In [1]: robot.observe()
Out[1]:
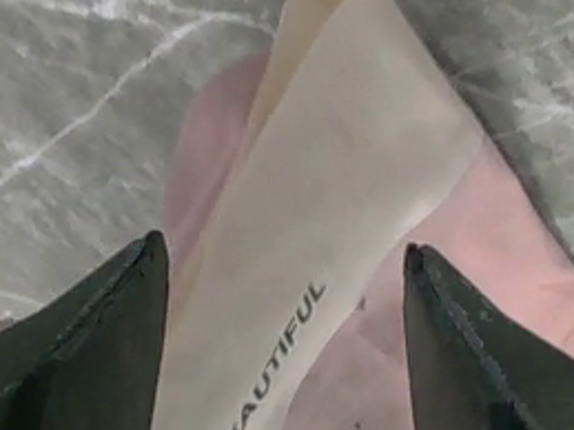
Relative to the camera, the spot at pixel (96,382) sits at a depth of 10.5 cm.
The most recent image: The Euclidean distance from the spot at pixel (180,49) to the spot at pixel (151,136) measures 5.1 cm.
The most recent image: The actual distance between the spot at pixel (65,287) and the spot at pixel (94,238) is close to 5.4 cm.
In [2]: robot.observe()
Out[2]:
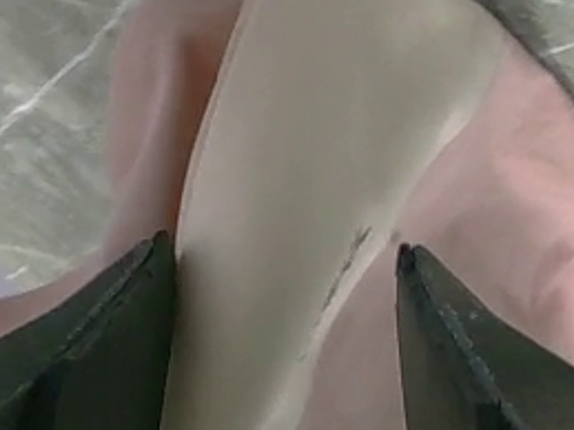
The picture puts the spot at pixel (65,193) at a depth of 43.3 cm.
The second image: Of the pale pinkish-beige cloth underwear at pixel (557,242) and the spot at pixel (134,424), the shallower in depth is the spot at pixel (134,424).
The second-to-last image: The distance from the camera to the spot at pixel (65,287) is 48.9 cm.
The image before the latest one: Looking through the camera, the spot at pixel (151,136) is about 38.8 cm away.
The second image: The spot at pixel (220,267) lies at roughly 15.1 cm from the camera.
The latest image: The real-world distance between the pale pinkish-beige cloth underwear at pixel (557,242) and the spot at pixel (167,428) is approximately 17.1 cm.
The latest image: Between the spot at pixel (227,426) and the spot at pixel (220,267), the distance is 2.6 cm.
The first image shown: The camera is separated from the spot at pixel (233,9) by 32.6 cm.
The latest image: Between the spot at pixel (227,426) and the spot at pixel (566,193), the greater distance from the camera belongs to the spot at pixel (566,193).
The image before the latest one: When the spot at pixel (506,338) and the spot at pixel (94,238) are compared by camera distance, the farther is the spot at pixel (94,238).
